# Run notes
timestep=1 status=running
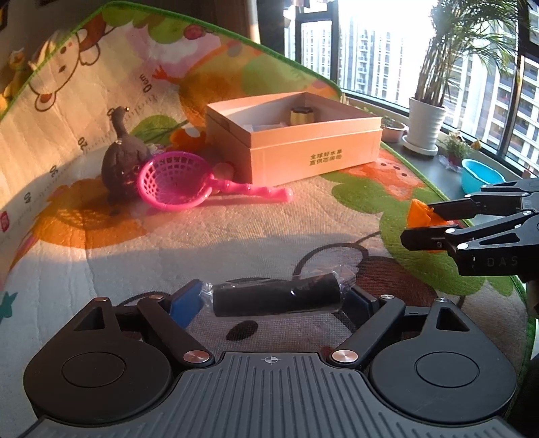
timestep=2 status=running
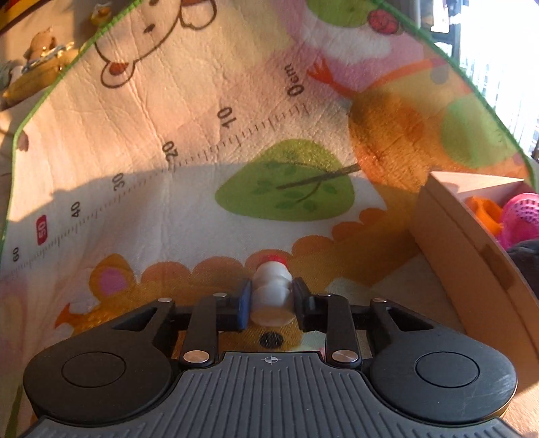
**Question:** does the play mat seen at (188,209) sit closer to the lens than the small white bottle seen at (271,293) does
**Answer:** No.

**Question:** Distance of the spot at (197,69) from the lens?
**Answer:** Roughly 29.7 centimetres.

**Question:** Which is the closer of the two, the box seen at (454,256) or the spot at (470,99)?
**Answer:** The box seen at (454,256).

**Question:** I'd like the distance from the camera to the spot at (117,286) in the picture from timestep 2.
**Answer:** Roughly 16.6 centimetres.

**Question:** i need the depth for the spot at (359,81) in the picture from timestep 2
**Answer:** Roughly 27.1 centimetres.

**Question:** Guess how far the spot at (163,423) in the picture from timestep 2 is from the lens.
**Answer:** Roughly 3.6 centimetres.

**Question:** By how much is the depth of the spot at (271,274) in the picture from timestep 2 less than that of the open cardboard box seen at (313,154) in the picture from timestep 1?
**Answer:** 14.3 centimetres.

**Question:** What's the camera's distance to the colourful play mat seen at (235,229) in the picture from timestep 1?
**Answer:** Roughly 23.4 centimetres.

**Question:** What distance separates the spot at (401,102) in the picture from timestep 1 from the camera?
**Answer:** Roughly 209.9 centimetres.

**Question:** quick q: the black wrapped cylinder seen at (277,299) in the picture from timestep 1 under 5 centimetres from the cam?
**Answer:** No.

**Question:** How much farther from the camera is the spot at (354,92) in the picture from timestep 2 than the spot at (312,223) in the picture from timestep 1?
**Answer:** 4.1 centimetres.

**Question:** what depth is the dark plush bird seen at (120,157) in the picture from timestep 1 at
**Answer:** Roughly 23.9 centimetres.

